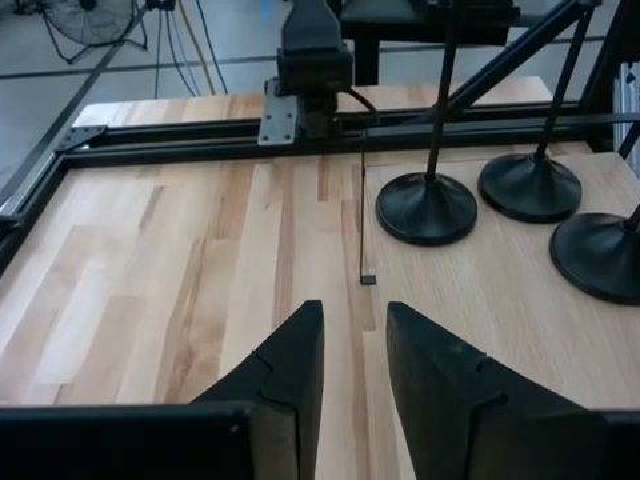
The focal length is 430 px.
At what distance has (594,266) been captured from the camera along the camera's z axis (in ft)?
0.85

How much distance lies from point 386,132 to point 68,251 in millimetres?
445

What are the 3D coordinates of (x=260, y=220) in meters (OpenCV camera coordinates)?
(-0.075, -0.024, 0.548)

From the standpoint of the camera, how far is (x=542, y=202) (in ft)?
0.98

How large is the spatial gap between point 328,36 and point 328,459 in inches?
17.63

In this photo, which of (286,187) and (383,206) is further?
(286,187)

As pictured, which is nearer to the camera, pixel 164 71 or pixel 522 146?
pixel 522 146

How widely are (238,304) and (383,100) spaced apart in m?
0.44

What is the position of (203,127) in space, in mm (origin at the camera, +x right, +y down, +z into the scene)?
(-186, -179, 687)

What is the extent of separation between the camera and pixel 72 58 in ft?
10.93

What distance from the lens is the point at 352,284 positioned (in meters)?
0.47

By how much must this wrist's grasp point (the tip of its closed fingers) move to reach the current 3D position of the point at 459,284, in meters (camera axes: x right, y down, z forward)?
(0.076, 0.007, 0.157)

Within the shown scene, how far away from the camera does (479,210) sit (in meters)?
0.31

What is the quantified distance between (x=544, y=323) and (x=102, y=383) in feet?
1.22

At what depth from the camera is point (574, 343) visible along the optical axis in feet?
0.77

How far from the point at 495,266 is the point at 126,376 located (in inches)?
13.25

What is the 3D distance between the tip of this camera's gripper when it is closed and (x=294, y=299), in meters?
0.35

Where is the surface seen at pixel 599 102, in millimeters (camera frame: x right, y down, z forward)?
(369, -182, 568)

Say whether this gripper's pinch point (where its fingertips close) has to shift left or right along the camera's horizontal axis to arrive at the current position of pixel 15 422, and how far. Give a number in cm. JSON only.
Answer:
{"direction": "left", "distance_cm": 3.5}

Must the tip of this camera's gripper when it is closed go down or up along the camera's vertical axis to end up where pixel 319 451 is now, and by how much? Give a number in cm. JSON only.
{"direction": "down", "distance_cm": 15.0}

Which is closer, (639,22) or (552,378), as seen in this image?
(552,378)

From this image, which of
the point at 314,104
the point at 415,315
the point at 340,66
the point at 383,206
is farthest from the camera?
the point at 314,104

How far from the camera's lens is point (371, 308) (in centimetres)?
44.1

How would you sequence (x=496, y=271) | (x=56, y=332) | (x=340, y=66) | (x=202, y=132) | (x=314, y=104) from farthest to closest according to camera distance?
(x=202, y=132)
(x=314, y=104)
(x=340, y=66)
(x=56, y=332)
(x=496, y=271)

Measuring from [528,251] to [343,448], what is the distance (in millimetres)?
208

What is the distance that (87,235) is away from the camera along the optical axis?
549mm

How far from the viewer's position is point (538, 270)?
10.58 inches
